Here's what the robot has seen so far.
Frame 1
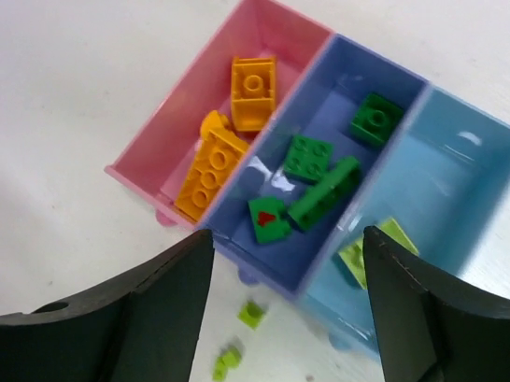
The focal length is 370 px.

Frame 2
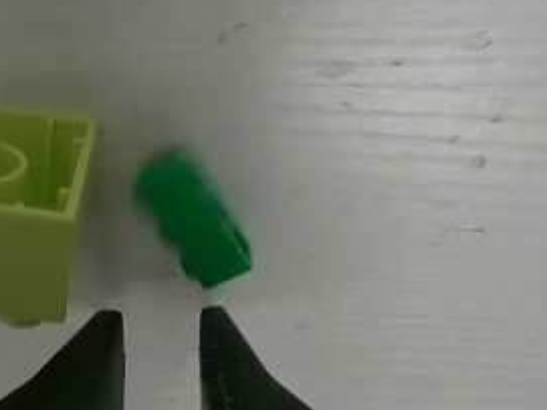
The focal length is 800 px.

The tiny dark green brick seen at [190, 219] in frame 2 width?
13 mm
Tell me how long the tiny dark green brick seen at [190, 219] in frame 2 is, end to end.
My estimate is 28 mm.
